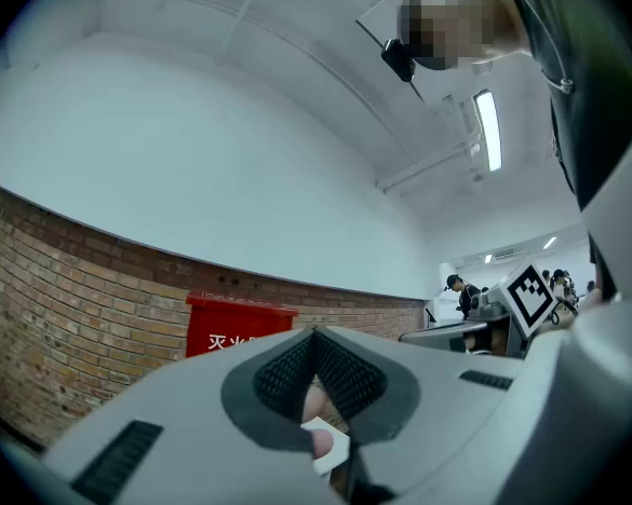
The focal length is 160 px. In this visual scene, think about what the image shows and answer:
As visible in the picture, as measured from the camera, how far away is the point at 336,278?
3.765 feet

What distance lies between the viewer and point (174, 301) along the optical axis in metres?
0.606

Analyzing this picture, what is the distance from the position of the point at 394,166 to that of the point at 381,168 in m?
0.196

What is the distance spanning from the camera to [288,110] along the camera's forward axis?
1.207 meters

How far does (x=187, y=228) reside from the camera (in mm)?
612

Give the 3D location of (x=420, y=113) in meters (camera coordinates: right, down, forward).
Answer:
(1.255, -1.642, 1.364)

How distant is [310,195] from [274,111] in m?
0.843

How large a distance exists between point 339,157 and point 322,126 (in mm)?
408

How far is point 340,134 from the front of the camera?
165.6 centimetres

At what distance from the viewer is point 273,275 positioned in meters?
0.849

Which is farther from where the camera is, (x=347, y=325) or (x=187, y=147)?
(x=347, y=325)

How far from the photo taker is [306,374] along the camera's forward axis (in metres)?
0.089

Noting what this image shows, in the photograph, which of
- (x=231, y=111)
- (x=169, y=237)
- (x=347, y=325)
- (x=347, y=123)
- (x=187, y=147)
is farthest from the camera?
(x=347, y=123)

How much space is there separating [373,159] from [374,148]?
17.4 centimetres

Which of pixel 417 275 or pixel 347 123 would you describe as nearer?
pixel 347 123

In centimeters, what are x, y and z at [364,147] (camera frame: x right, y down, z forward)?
(62.6, -134.7, 181.2)

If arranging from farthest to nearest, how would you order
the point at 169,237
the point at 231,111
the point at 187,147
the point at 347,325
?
the point at 347,325
the point at 231,111
the point at 187,147
the point at 169,237

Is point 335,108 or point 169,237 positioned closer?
point 169,237

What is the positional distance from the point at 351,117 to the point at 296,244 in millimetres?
1601

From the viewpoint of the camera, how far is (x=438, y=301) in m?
2.674

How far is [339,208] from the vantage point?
134.2cm

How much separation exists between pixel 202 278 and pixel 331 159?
145.0 cm

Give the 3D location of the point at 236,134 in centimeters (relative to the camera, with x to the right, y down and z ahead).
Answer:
(-51.3, -75.6, 83.6)
